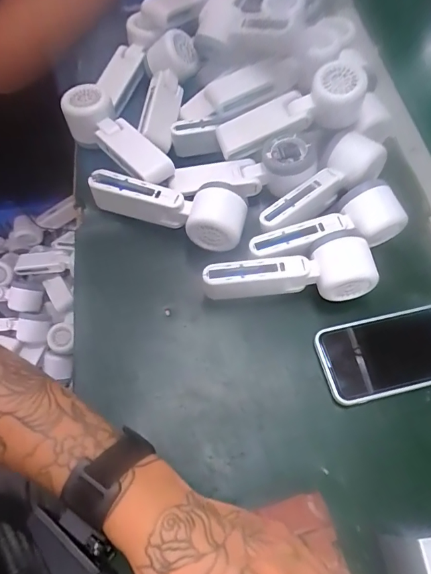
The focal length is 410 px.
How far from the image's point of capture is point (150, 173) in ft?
1.364

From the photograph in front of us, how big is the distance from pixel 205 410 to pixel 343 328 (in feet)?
0.503

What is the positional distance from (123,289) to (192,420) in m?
0.148

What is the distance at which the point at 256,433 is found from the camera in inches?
14.33

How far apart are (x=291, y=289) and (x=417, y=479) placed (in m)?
0.197

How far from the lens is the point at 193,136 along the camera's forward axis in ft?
1.507

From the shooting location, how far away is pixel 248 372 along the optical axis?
1.271 ft

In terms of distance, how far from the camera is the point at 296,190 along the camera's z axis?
428mm

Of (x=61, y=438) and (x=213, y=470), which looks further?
(x=213, y=470)

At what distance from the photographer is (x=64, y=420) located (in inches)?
11.35

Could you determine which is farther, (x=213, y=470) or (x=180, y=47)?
(x=180, y=47)

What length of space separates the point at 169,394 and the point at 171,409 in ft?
0.045

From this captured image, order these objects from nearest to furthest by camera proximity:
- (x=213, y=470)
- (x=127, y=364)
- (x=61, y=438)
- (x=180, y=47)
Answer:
(x=61, y=438) < (x=213, y=470) < (x=127, y=364) < (x=180, y=47)

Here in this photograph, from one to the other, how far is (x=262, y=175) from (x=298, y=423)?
0.252 metres

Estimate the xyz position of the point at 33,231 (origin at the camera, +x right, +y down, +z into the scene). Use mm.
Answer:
(-351, -107, 794)

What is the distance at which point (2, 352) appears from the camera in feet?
1.044

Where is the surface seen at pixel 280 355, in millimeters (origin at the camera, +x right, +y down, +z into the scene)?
(62, 65, 393)

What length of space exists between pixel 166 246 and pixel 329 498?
0.278 metres

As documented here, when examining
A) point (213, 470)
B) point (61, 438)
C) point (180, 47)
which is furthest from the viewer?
point (180, 47)

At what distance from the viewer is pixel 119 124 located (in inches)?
17.02

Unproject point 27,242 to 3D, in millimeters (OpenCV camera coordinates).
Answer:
(-369, -88, 810)

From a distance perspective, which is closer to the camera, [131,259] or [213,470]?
[213,470]

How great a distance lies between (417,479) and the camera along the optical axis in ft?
1.151
